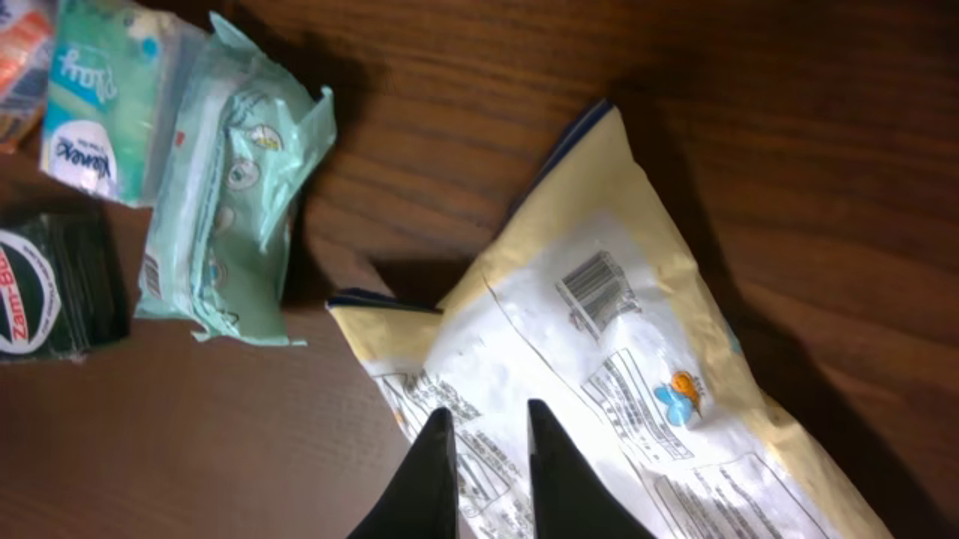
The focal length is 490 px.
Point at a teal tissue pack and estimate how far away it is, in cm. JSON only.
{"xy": [255, 128], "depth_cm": 16.0}
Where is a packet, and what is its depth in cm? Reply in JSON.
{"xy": [580, 327], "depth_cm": 15.5}
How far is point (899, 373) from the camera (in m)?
0.17
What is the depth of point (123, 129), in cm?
17.9
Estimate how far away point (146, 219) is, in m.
0.22
